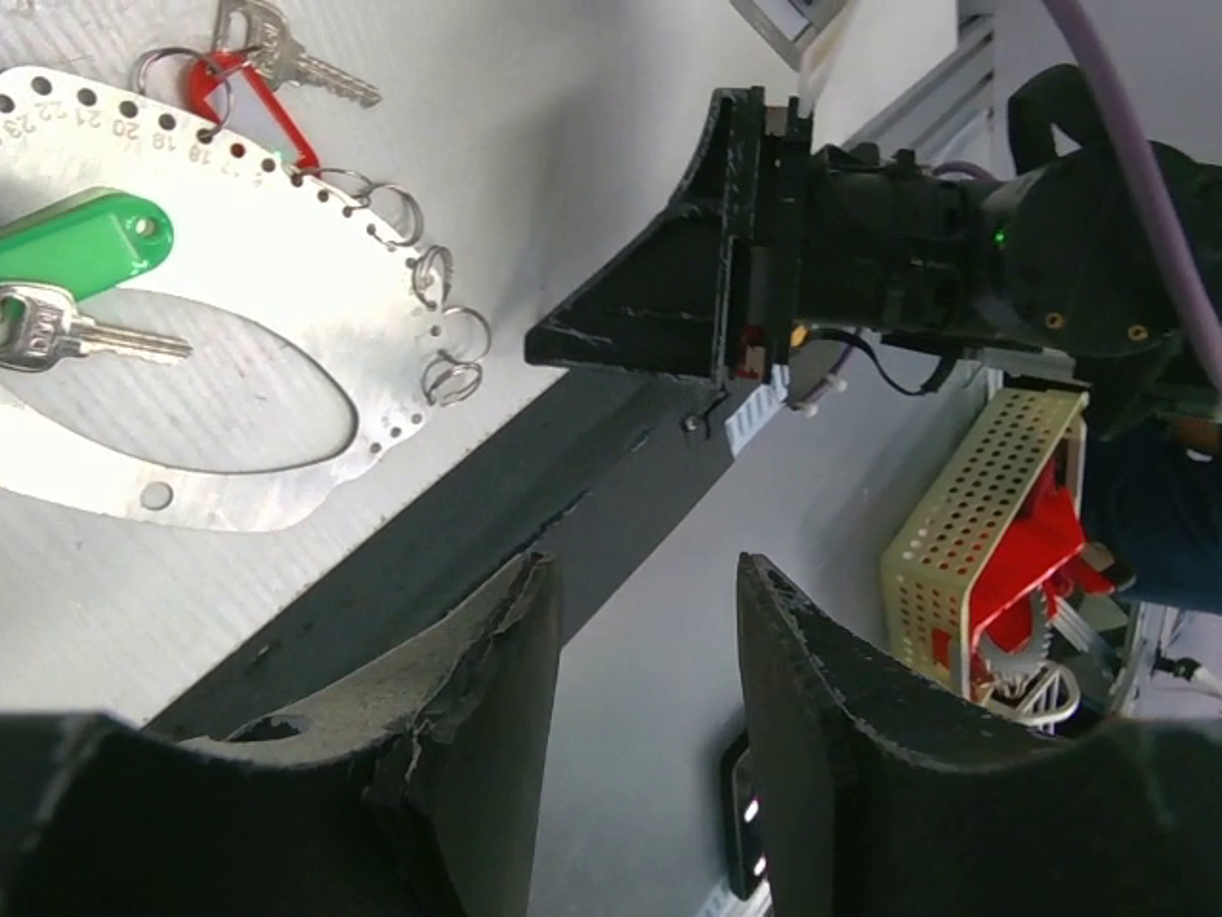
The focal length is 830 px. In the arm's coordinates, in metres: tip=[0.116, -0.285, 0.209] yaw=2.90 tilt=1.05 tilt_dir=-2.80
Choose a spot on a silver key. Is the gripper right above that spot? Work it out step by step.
Silver key: pixel (33, 329)
Spot straight below the gripper: (150, 394)
Gap right in the image: about -0.024 m
Gap up in the image: about 0.024 m
Image right, in the arm's axes = (cos(yaw), sin(yaw)) = (cos(2.90), sin(2.90)) = (-0.971, 0.239)
Image up, in the arm's axes = (-sin(yaw), cos(yaw)) = (-0.239, -0.971)
Move = gap right * image right + gap up * image up = -0.024 * (-0.971, 0.239) + 0.024 * (-0.239, -0.971) = (0.018, -0.029) m
New position = tip + move = (0.116, -0.285) + (0.018, -0.029) = (0.134, -0.314) m
Length of the move = sqrt(0.018^2 + (-0.029)^2) = 0.034 m
Lined up (within 0.02 m)? 0.034 >= 0.02, so no
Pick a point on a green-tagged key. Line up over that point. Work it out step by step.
Green-tagged key: pixel (88, 243)
Spot straight below the gripper: (150, 394)
Gap right in the image: about -0.008 m
Gap up in the image: about 0.044 m
Image right, in the arm's axes = (cos(yaw), sin(yaw)) = (cos(2.90), sin(2.90)) = (-0.971, 0.239)
Image up, in the arm's axes = (-sin(yaw), cos(yaw)) = (-0.239, -0.971)
Move = gap right * image right + gap up * image up = -0.008 * (-0.971, 0.239) + 0.044 * (-0.239, -0.971) = (-0.003, -0.045) m
New position = tip + move = (0.116, -0.285) + (-0.003, -0.045) = (0.113, -0.330) m
Length of the move = sqrt((-0.003)^2 + (-0.045)^2) = 0.045 m
Lined up before the move (within 0.02 m)? 0.045 >= 0.02, so no
